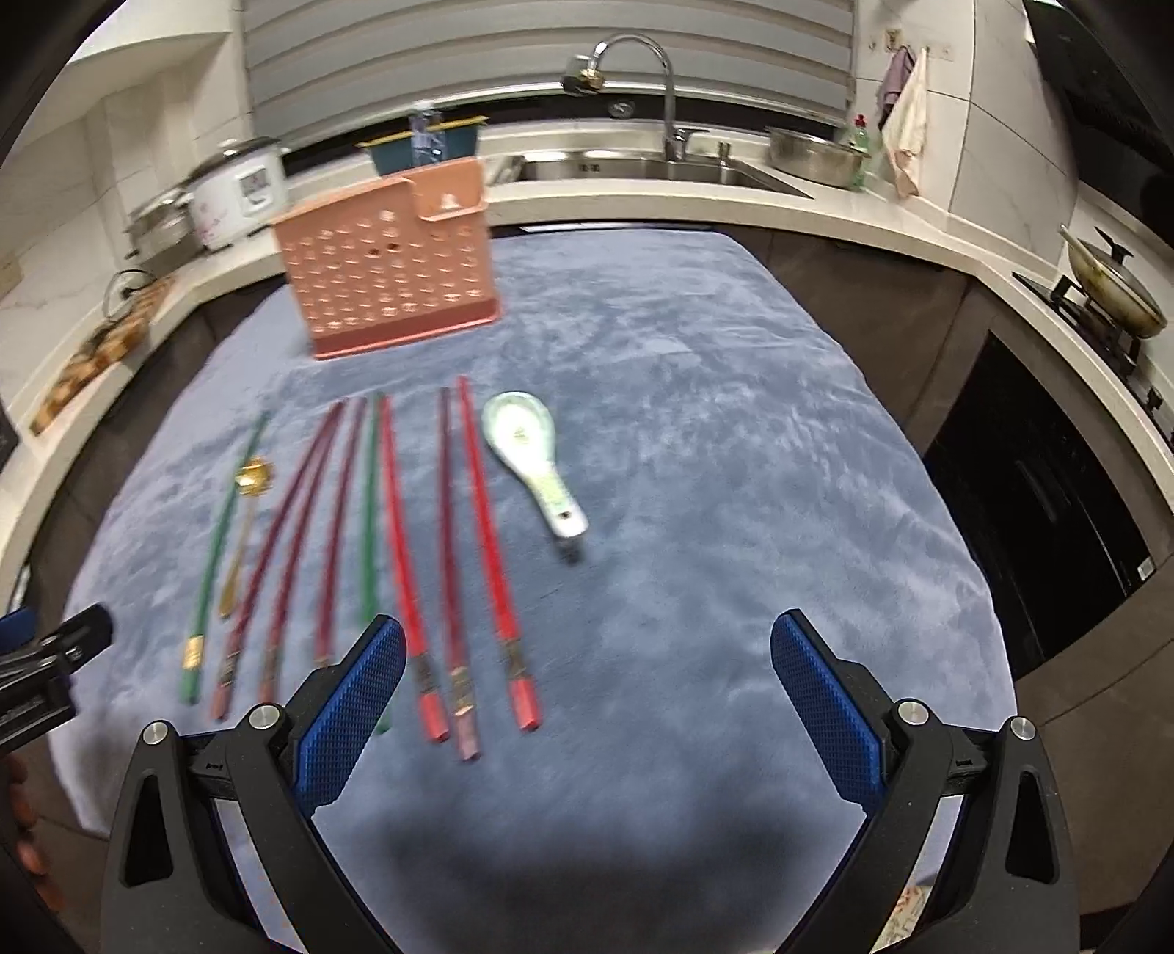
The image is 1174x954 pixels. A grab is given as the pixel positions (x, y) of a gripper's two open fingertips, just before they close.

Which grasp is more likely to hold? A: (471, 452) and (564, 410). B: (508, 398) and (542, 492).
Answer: A

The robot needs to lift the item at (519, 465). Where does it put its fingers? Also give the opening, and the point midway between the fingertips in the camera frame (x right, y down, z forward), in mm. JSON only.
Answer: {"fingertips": [[454, 461], [590, 420]], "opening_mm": 84, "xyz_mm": [-39, -31, 264]}

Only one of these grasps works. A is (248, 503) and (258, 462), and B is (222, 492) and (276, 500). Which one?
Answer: A

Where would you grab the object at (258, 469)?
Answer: [[243, 515], [269, 449]]

